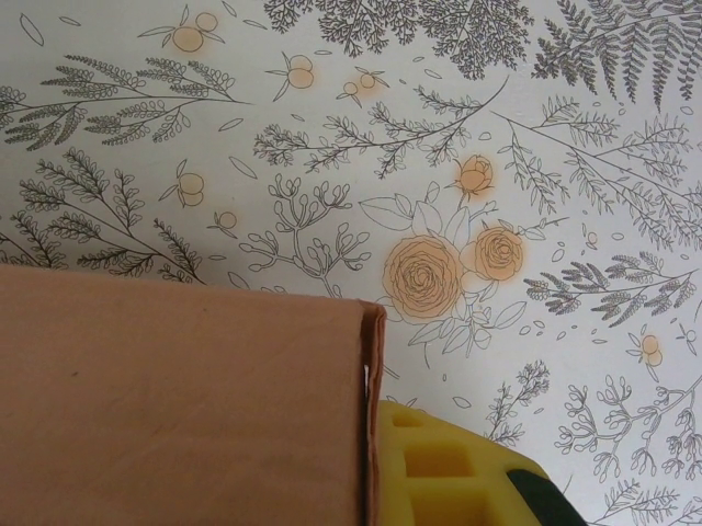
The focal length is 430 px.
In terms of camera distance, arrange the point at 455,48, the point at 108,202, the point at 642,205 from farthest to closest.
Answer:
the point at 642,205, the point at 455,48, the point at 108,202

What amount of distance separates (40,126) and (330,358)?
15.6 centimetres

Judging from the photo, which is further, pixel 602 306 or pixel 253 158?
pixel 602 306

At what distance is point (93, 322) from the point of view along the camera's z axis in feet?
0.28

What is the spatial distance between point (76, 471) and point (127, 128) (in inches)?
5.61

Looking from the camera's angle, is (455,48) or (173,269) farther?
(455,48)

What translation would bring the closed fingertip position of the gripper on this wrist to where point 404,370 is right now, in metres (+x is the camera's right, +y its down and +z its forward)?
(0.021, 0.013, 0.100)

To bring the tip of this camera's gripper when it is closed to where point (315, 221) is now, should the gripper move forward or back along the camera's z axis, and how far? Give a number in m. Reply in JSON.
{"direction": "forward", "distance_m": 0.092}

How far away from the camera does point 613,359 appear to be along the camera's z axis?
8.77 inches

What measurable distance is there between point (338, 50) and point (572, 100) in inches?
4.96

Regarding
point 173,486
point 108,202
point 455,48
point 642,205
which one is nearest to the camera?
point 173,486

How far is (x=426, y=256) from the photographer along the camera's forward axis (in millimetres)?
198

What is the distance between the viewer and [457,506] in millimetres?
59

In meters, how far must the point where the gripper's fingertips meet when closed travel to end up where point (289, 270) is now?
0.10

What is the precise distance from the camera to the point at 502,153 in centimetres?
21.1

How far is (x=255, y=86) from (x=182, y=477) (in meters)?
0.16

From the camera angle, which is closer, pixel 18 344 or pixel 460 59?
pixel 18 344

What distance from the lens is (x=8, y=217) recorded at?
0.513 ft

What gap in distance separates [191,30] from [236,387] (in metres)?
0.16

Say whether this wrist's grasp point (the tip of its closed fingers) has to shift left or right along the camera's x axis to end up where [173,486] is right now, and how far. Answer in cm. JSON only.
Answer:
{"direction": "left", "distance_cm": 2.7}

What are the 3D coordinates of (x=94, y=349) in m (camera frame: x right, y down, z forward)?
(-0.049, 0.016, 0.080)

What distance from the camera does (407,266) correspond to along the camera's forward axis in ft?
0.64

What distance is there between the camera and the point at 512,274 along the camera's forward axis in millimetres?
209

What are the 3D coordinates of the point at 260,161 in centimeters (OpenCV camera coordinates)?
(-4.0, -4.3, 18.1)

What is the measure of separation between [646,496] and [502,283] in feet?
0.47

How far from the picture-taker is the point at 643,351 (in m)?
0.23

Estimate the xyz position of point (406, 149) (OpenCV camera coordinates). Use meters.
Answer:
(0.024, -0.052, 0.198)
